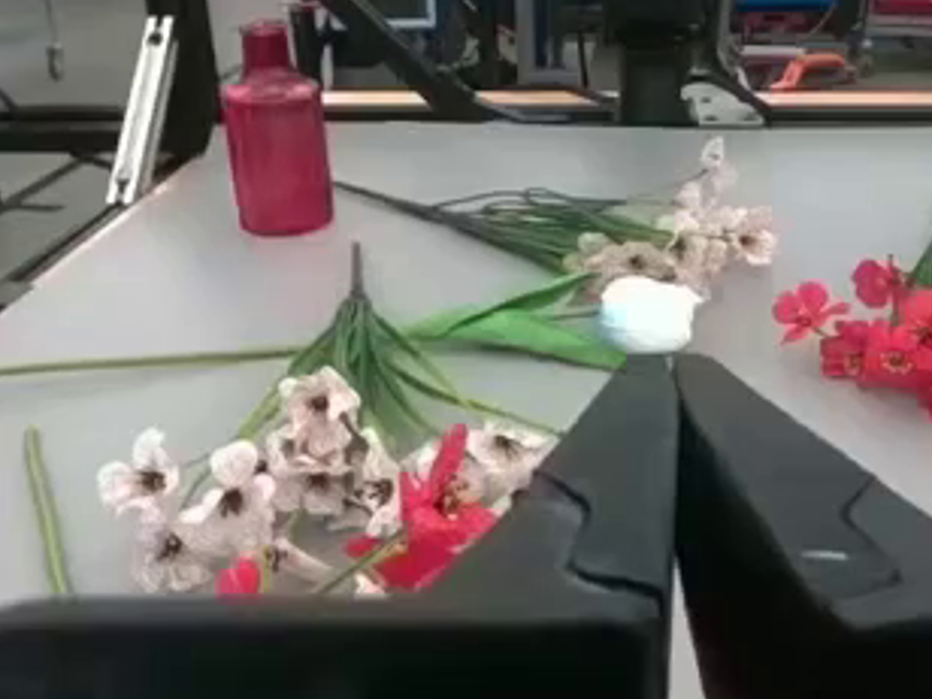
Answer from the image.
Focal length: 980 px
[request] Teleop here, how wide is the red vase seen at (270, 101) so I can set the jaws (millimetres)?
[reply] 55mm
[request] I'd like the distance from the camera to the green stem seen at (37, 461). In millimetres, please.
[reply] 386mm
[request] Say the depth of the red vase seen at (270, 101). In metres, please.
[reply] 0.578m
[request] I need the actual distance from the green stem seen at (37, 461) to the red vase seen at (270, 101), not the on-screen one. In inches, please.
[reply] 10.1in
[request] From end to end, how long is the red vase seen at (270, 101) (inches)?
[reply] 5.1in
